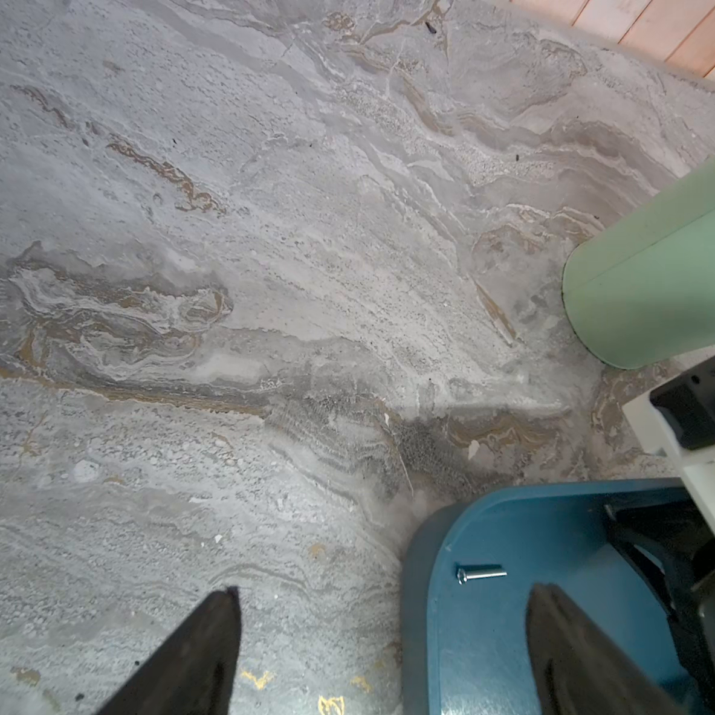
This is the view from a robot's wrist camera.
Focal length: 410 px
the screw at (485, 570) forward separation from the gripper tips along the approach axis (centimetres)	10.2
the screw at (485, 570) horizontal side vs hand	right
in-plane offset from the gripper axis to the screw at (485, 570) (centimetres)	right by 5.9; down by 11.9
